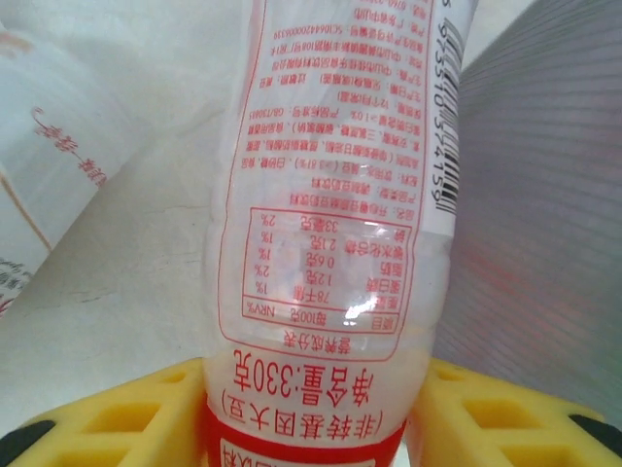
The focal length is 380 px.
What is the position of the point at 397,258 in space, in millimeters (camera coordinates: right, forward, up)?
(15, 63, -4)

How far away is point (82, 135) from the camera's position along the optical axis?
5.67 inches

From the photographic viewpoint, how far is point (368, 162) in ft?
0.201

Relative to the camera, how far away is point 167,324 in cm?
19.6

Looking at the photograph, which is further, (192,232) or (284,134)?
(192,232)

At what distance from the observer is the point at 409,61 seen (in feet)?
0.209

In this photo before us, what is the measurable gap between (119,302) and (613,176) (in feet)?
0.654

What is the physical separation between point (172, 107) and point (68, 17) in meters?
0.076

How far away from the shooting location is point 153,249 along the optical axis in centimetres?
20.3

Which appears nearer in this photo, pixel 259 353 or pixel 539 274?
pixel 259 353

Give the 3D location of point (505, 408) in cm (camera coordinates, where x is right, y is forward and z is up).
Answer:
(3.7, 6.9, -3.2)

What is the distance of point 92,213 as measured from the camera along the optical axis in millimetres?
197

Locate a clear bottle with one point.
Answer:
(330, 243)

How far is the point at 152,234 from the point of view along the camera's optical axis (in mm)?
205

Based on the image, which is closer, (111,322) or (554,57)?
(554,57)

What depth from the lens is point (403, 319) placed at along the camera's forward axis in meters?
0.064

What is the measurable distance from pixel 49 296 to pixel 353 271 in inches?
7.02

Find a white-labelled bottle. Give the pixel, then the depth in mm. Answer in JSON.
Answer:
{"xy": [326, 224], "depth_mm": 60}
